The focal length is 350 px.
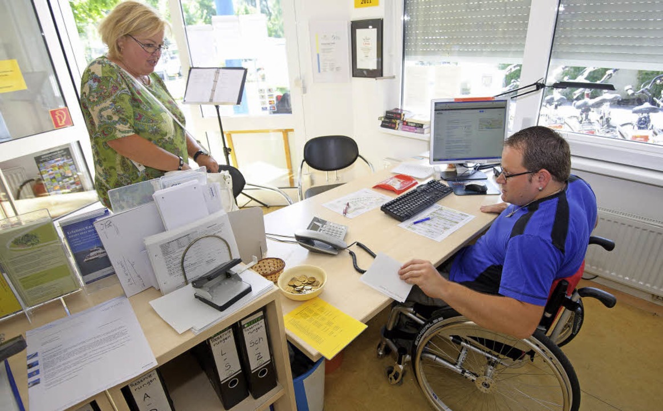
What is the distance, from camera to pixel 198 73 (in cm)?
275

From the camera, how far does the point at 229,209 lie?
4.36 feet

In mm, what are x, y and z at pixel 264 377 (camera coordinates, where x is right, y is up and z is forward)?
(-212, -541, 1107)

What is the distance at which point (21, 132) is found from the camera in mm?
2588

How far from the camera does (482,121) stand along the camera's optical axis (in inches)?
79.1

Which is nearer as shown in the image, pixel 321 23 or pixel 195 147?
pixel 195 147

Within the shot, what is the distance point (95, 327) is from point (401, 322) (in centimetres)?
120

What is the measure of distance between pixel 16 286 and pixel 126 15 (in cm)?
120

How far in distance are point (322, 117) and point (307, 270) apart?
7.55 feet

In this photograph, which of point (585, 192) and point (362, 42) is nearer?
point (585, 192)

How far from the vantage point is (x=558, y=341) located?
1.51 m

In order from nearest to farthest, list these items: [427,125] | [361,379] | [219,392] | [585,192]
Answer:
[219,392], [585,192], [361,379], [427,125]

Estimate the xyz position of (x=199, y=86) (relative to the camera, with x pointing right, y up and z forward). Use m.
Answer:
(-1.03, 0.93, 2.73)

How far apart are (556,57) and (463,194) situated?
121 centimetres

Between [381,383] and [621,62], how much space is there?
228 centimetres

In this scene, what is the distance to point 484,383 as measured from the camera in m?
1.40

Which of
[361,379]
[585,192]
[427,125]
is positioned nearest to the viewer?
[585,192]

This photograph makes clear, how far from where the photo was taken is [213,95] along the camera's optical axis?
2.71 metres

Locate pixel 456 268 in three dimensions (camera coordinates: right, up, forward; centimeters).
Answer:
(54, -27, 152)

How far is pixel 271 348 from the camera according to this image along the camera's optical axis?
3.59 ft

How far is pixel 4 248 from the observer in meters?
0.85

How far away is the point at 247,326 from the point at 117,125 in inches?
43.2

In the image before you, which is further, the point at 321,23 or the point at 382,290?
the point at 321,23
